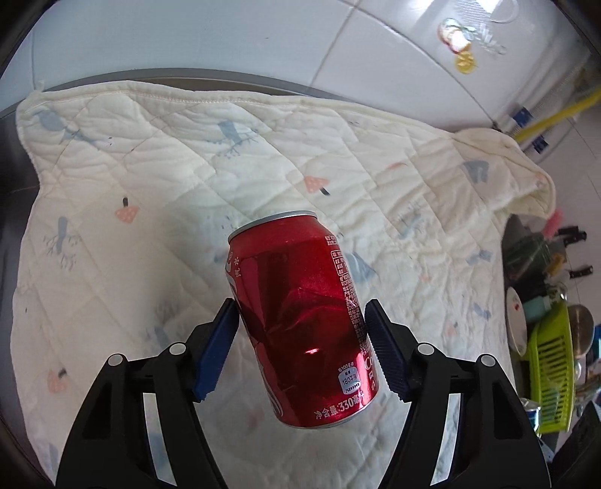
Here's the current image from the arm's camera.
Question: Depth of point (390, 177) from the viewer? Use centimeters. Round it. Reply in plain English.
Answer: From the lens, point (390, 177) is about 29 cm away.

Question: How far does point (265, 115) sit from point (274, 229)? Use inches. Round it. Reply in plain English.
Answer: From point (274, 229) to point (265, 115) it is 5 in.

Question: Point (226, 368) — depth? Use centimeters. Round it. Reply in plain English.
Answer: Relative to the camera, point (226, 368) sits at a depth of 16 cm.

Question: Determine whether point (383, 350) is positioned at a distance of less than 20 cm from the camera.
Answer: Yes

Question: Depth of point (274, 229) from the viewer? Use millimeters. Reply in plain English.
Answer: The depth of point (274, 229) is 104 mm.

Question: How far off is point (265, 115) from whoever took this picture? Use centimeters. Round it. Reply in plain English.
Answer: Point (265, 115) is at a depth of 19 cm.

